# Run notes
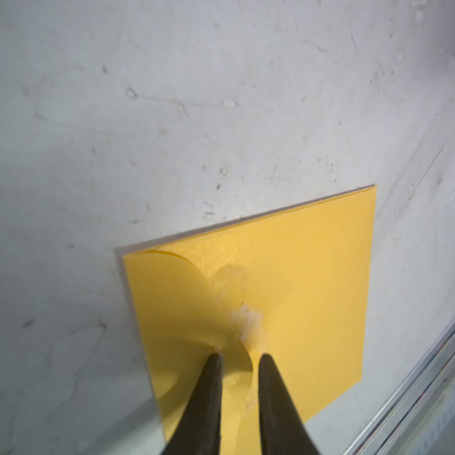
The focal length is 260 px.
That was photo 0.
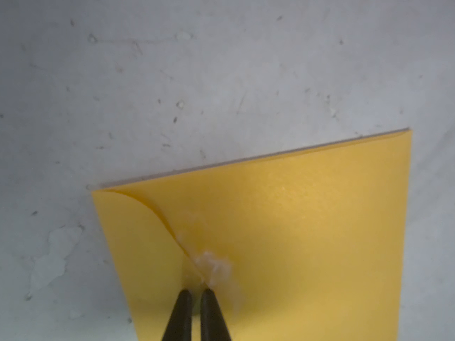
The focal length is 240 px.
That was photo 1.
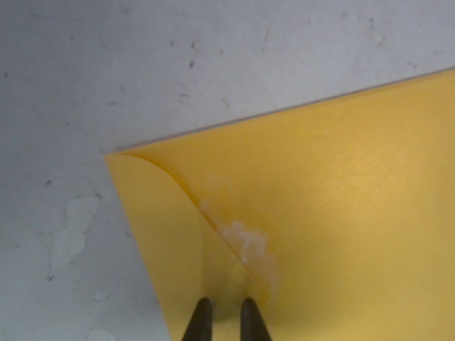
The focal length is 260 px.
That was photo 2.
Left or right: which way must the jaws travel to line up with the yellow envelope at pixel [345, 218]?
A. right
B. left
A.
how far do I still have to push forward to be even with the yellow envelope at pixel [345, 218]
0.7 cm
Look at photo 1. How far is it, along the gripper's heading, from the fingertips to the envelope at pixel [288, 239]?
0.6 cm
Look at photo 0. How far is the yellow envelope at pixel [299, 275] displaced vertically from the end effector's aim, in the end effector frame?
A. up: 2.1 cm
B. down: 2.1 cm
A.
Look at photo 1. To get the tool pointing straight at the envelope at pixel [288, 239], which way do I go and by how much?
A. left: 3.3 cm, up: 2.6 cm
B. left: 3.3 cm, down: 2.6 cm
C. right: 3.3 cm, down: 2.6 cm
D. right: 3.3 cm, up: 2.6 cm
D.
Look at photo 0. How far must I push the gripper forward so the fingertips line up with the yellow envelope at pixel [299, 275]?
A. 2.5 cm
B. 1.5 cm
A.
